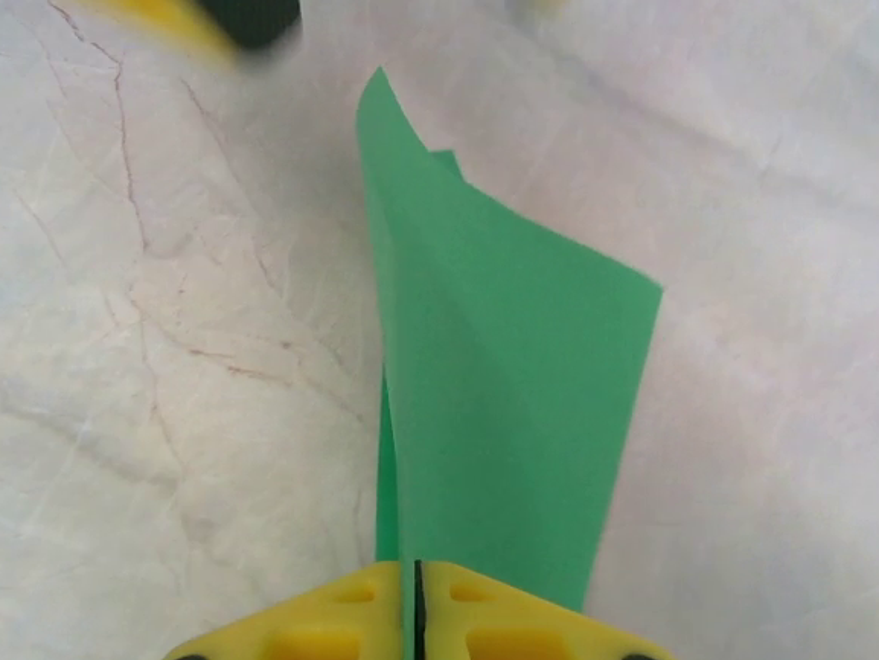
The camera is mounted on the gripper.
the paper at 515,331 position wrt fingertips (millimeters):
right 24, up 18, forward 63
